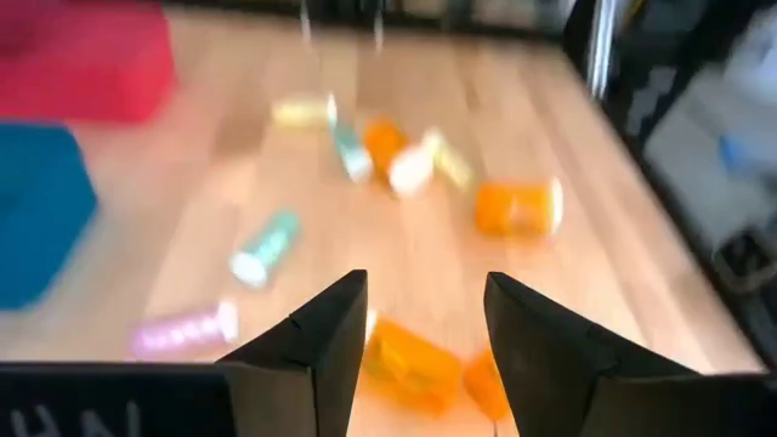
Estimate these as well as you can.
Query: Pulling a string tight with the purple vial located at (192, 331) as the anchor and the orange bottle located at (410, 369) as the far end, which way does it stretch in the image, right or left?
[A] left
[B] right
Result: B
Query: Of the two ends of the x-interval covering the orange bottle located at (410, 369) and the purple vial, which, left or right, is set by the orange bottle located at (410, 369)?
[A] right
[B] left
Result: A
